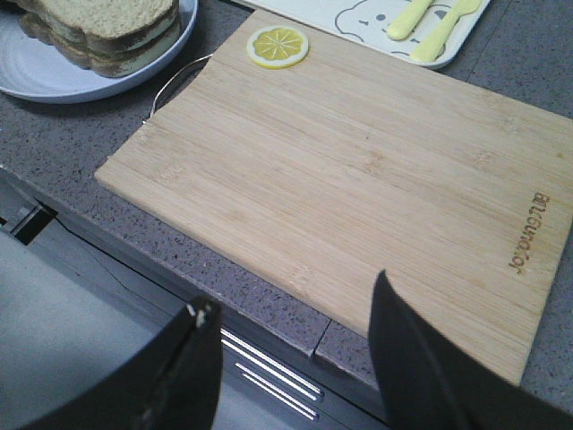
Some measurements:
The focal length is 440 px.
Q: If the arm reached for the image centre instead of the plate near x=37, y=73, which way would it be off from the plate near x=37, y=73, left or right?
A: Right.
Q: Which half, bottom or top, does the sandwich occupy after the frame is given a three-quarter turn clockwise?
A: Bottom.
